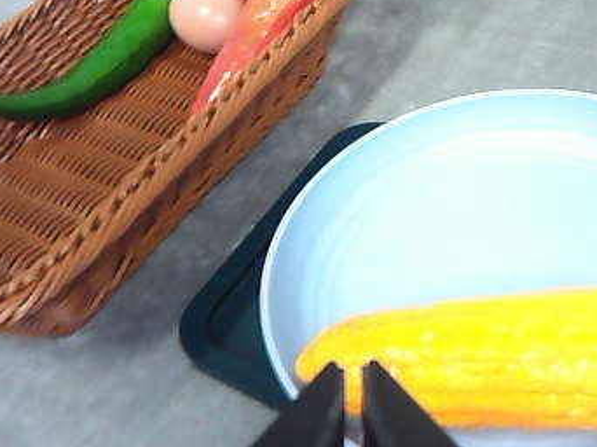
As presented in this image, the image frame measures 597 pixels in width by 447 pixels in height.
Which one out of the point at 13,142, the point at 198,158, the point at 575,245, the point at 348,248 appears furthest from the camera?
the point at 13,142

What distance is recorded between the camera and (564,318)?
25.6 cm

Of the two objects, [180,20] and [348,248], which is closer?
[348,248]

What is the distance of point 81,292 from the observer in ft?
1.160

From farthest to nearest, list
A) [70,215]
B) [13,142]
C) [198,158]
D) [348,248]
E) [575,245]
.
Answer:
[13,142] → [70,215] → [198,158] → [348,248] → [575,245]

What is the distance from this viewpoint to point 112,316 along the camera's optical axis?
0.381 m

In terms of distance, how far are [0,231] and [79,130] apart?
0.080 metres

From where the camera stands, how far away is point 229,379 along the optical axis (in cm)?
33.1

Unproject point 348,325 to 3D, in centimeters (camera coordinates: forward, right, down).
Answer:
(28.3, 1.8, 3.7)

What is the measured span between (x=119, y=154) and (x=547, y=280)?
249 mm

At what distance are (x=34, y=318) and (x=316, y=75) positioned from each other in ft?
0.697

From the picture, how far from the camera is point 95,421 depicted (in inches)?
13.42

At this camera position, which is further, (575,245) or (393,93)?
(393,93)

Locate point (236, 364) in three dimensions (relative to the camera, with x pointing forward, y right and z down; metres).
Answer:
(0.336, -0.026, 0.059)

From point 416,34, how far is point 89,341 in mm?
264

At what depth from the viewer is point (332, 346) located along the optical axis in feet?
0.908

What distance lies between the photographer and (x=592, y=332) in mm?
251

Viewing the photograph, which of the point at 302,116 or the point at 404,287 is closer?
the point at 404,287

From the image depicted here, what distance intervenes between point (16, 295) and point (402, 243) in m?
0.161

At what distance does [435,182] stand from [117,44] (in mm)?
223

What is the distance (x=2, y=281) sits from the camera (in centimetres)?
40.2

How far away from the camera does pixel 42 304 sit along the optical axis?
0.319 meters

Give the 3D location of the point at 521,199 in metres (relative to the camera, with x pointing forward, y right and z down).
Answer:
(0.350, 0.101, -0.011)
